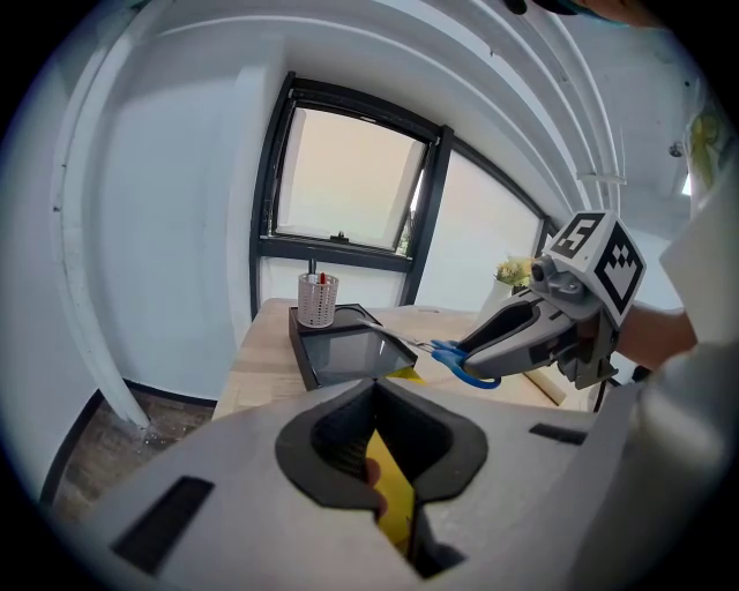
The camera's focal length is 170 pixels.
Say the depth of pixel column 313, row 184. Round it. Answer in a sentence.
The distance between the lens and pixel column 313, row 184 is 87 centimetres.
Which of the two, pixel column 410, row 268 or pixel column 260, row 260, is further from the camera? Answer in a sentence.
Out of pixel column 410, row 268 and pixel column 260, row 260, the one further from the camera is pixel column 410, row 268.
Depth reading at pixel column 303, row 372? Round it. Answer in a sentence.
Pixel column 303, row 372 sits 30 centimetres from the camera.
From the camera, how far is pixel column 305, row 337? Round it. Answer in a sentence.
The scene depth at pixel column 305, row 337 is 34 centimetres.
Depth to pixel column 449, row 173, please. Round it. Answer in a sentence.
The estimated depth of pixel column 449, row 173 from the camera is 95 centimetres.
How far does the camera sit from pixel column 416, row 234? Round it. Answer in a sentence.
The distance from the camera to pixel column 416, row 234 is 101 centimetres.
